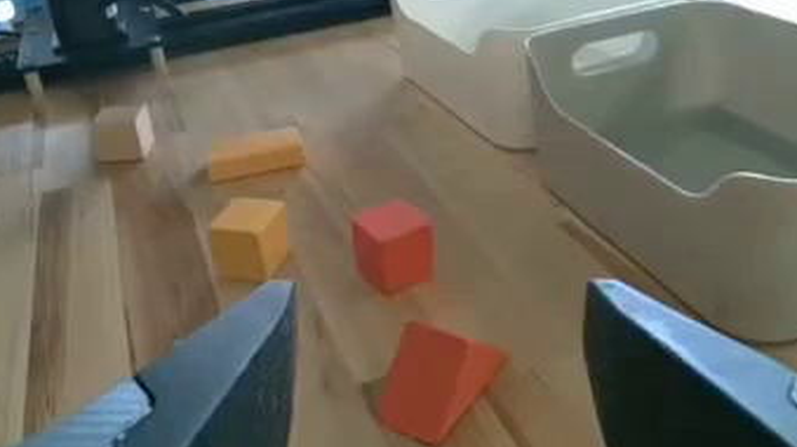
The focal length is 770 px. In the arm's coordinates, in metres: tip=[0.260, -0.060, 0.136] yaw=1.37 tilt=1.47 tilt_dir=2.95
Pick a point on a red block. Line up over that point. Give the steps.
Red block: pixel (431, 379)
Going straight down, the gripper lands: below the picture
Gap right in the picture: about -0.003 m
Gap up in the picture: about 0.135 m
Picture right, in the arm's axes = (cos(yaw), sin(yaw)) = (cos(1.37), sin(1.37)) = (0.199, 0.980)
Picture up, in the arm's axes = (-sin(yaw), cos(yaw)) = (-0.980, 0.199)
Move = gap right * picture right + gap up * picture up = -0.003 * (0.199, 0.980) + 0.135 * (-0.980, 0.199) = (-0.133, 0.024) m
Target = tip + move = (0.260, -0.060) + (-0.133, 0.024) = (0.127, -0.036) m
Length of the move = sqrt((-0.133)^2 + 0.024^2) = 0.135 m
Lined up already (within 0.02 m)? 0.135 >= 0.02, so no
